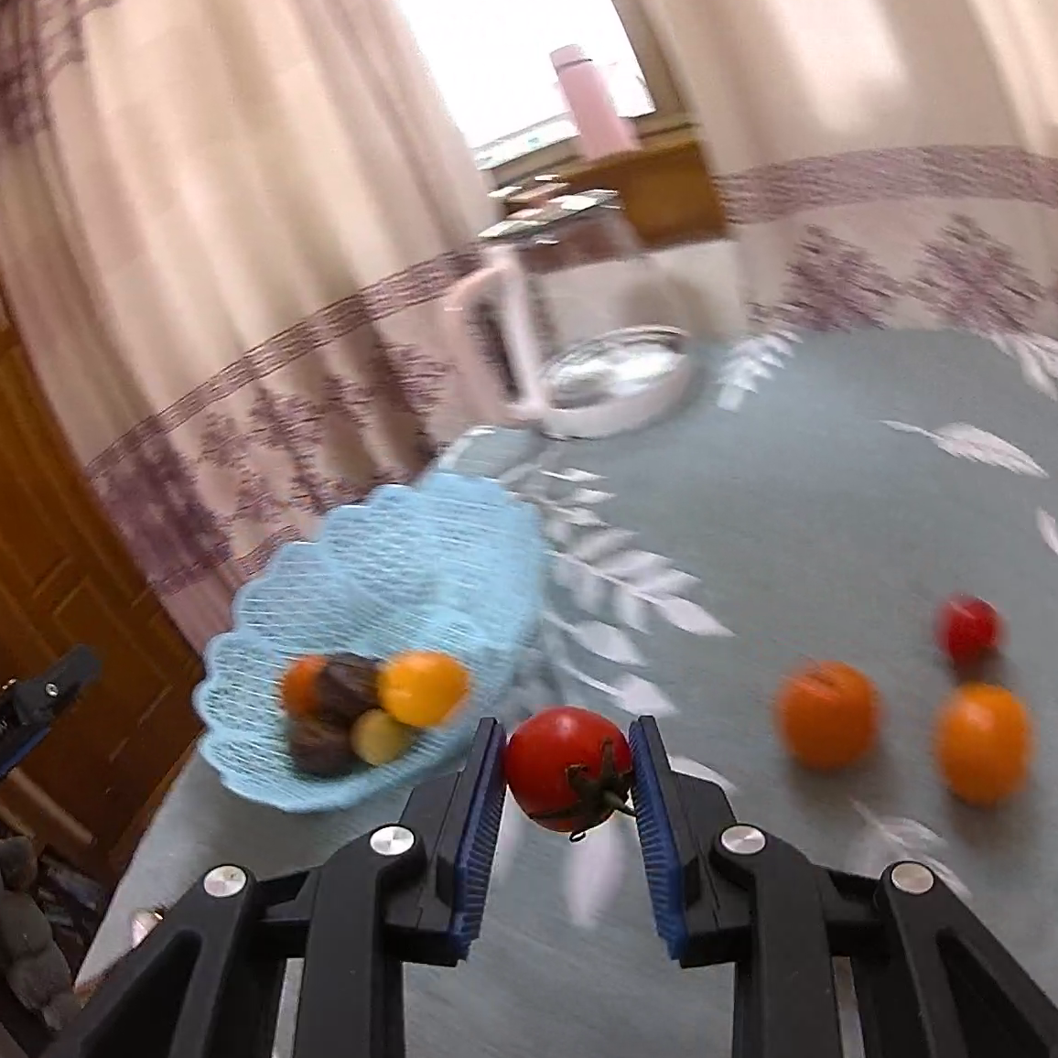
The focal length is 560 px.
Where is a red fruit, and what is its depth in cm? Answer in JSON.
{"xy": [569, 764], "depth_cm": 10.8}
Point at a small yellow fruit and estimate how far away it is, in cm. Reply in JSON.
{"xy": [376, 736], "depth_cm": 25.2}
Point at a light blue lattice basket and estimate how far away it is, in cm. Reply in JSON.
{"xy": [432, 566], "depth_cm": 34.9}
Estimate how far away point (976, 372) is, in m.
0.33
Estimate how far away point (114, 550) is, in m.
1.34
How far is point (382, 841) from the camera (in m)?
0.07
